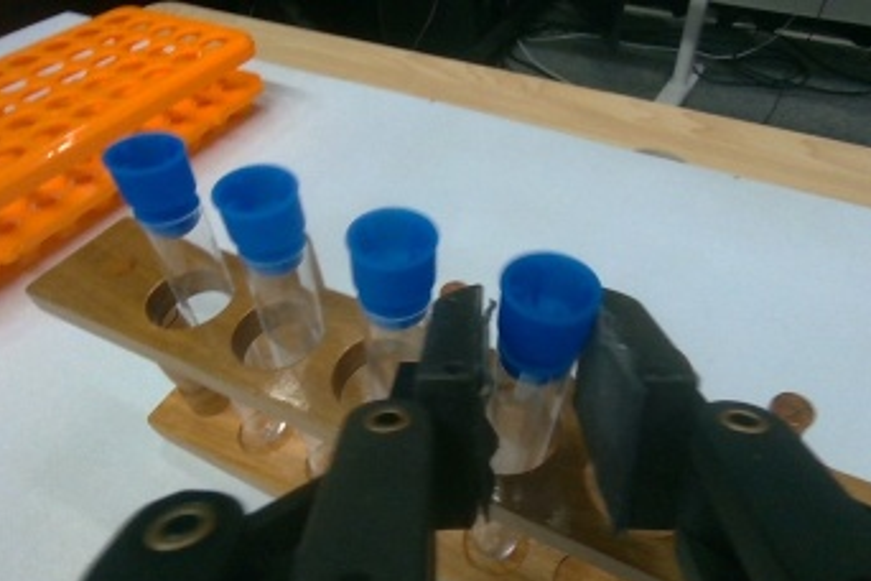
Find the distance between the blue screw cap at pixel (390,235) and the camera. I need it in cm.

10.0 centimetres from the camera.

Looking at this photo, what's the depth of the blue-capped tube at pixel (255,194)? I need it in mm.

Approximately 111 millimetres.

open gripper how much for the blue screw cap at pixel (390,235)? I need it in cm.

I'd estimate 1.4 centimetres.

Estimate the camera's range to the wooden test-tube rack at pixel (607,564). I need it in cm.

Its depth is about 9.7 centimetres.

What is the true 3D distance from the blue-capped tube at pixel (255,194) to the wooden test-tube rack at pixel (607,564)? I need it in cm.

They're about 9.7 centimetres apart.

